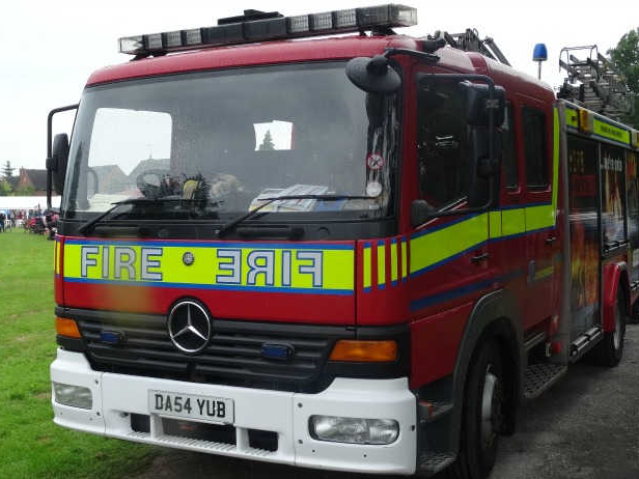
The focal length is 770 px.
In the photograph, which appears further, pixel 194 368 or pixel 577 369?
pixel 577 369

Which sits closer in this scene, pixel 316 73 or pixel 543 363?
pixel 316 73

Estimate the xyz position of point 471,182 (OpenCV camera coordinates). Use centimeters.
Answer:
(78, -29, 394)

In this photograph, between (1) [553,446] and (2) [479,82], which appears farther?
(1) [553,446]

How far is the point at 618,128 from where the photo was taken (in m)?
8.13

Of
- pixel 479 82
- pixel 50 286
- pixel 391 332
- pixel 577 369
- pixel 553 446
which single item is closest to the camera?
pixel 391 332

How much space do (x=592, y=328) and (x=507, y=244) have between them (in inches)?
105

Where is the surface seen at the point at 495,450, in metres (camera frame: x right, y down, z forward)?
(1.10, 1.32, 4.83)

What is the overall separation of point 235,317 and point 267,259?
0.35 m

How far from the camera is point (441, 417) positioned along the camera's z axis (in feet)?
13.3

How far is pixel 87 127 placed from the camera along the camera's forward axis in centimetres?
442

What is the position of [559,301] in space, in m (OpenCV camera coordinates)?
(1.94, 0.50, 6.22)

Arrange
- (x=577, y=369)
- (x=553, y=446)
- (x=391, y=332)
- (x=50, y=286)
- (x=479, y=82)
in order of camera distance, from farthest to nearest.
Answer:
(x=50, y=286), (x=577, y=369), (x=553, y=446), (x=479, y=82), (x=391, y=332)

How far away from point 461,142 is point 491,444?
189 cm

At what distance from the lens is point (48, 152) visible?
4.87 metres

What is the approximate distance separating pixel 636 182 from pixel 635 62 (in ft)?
216

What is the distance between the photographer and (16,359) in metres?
8.40

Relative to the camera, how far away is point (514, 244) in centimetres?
508

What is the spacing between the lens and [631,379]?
7.41 m

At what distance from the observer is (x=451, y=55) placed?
4.33m

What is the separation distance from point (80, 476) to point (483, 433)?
98.9 inches

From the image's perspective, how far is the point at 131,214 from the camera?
4.15 metres

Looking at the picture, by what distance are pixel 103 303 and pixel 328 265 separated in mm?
1369
